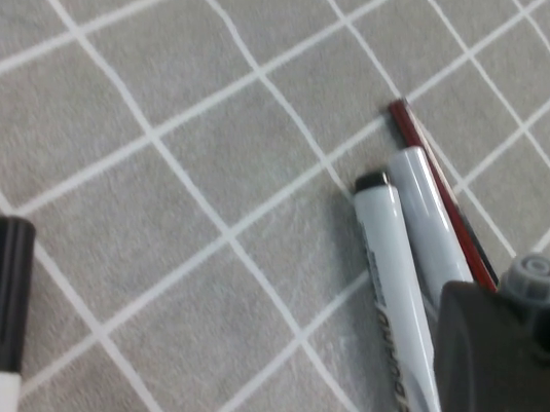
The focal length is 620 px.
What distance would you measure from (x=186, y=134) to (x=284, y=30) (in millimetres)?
58

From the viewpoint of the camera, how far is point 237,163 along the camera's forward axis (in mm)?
201

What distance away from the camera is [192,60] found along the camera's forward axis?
0.204m

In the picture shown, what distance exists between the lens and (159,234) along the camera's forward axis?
0.183m

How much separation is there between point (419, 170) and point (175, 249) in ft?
0.295

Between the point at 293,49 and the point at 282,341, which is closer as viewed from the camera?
the point at 282,341

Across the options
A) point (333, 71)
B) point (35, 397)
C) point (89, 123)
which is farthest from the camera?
point (333, 71)

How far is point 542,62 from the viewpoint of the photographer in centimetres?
28.1

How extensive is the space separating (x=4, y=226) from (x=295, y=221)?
8.9cm

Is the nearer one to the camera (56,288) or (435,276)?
(56,288)

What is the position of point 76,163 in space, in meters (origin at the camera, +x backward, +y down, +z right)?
(-0.178, -0.012, -0.057)

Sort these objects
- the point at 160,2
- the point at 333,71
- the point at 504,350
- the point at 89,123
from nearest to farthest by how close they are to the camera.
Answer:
the point at 504,350 < the point at 89,123 < the point at 160,2 < the point at 333,71

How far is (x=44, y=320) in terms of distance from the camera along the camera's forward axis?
16.3 centimetres

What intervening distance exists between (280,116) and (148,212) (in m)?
0.059

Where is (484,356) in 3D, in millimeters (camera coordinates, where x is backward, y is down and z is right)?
(-87, 21, 29)

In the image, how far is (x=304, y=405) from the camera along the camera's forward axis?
18.7 centimetres

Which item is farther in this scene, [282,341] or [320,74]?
[320,74]

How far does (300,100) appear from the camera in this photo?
0.219 m

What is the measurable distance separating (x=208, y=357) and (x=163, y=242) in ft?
0.116

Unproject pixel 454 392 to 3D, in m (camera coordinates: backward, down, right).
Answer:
(-0.103, 0.031, 0.029)

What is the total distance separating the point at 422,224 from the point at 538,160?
81 mm

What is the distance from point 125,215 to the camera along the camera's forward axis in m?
0.180

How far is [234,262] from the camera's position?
0.624 ft
